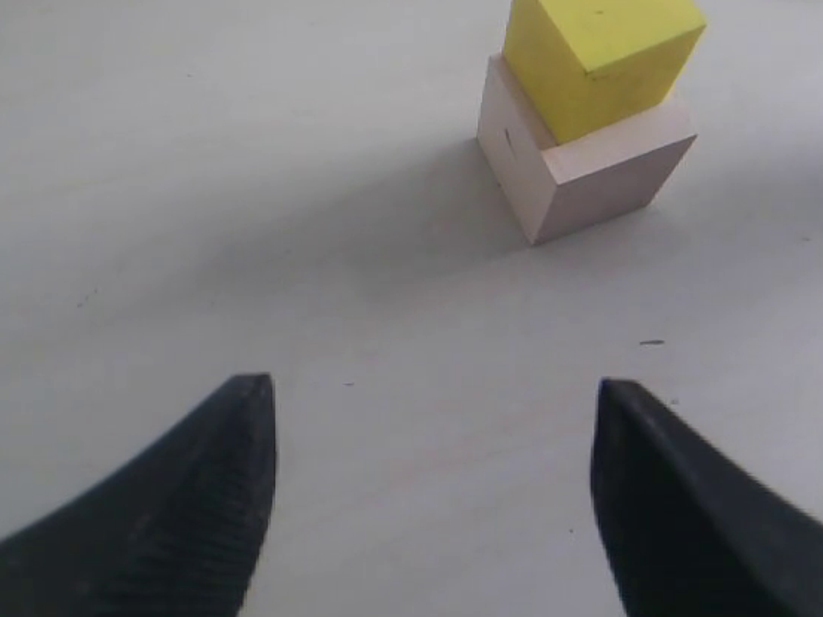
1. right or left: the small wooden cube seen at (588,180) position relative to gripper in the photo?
right
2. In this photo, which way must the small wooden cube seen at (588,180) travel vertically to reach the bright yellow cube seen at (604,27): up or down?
up
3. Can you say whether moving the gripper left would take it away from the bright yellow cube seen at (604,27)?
yes
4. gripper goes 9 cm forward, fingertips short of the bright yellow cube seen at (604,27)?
yes
